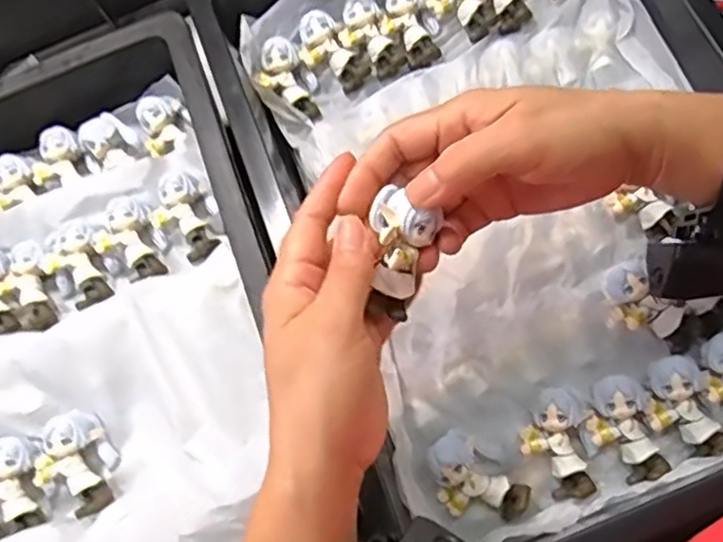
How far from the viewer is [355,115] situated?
494mm

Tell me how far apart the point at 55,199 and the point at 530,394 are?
35.7cm

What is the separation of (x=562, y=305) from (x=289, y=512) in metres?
0.24

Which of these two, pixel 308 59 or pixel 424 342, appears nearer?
pixel 424 342

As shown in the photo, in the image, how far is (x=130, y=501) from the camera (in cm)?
40.3

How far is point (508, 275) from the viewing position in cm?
41.9

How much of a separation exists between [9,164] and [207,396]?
231 millimetres

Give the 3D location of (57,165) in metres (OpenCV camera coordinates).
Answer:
(-0.213, -0.073, 0.496)

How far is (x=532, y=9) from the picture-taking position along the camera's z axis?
494mm

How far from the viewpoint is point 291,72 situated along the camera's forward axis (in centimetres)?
49.8

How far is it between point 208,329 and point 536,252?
21.9 cm

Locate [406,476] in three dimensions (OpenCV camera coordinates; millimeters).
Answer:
(28, 120, 365)

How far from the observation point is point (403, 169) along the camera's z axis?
318 millimetres

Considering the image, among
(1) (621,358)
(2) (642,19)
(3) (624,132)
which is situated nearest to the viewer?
(3) (624,132)

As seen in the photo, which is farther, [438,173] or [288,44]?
[288,44]

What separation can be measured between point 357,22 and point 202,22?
0.11m

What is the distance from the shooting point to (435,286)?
422mm

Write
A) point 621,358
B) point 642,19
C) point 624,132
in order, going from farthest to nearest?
point 642,19 → point 621,358 → point 624,132

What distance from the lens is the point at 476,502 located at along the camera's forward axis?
369 millimetres

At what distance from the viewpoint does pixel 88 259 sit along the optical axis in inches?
18.13

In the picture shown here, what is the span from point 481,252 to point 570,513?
0.17 meters

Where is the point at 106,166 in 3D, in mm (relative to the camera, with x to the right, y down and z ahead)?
(-180, -73, 498)
